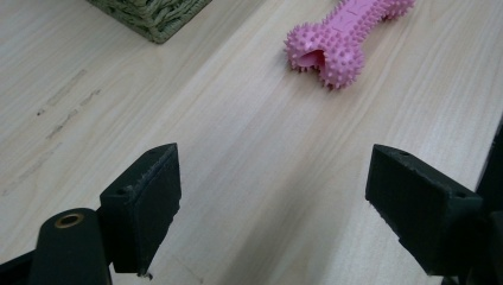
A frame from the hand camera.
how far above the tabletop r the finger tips 6 centimetres
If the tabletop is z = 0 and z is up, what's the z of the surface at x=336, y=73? 2 centimetres
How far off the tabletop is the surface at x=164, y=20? 2 centimetres
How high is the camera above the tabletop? 17 centimetres
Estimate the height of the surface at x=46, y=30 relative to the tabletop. 0 centimetres
